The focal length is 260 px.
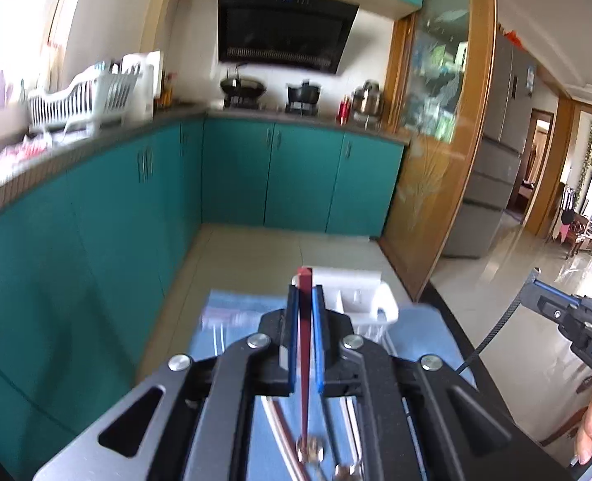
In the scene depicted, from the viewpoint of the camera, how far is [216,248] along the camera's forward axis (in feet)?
4.880

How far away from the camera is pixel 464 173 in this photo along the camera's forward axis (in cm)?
97.5

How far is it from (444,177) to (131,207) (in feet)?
4.579

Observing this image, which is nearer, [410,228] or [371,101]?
[410,228]

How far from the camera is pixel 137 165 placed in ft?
2.241

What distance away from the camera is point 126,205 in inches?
25.71

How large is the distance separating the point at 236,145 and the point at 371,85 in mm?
1120

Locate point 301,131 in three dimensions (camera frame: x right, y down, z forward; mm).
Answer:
(29, -643, 1410)

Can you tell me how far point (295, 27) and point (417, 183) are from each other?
4.340 ft

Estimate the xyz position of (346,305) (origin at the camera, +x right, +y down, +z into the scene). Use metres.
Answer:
(0.079, 0.103, 0.389)

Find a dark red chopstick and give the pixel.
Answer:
(304, 353)

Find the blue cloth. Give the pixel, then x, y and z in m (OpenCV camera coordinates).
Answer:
[238,320], at (-0.110, 0.153, 0.459)

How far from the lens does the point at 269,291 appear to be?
1262 millimetres

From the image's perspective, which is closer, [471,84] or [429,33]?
[471,84]

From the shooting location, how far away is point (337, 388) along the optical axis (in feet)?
0.210

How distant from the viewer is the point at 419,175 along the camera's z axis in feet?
4.529

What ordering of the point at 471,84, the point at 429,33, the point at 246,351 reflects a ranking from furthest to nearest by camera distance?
the point at 429,33, the point at 471,84, the point at 246,351

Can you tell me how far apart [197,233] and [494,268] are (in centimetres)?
243.8

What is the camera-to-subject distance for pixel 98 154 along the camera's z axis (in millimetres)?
458
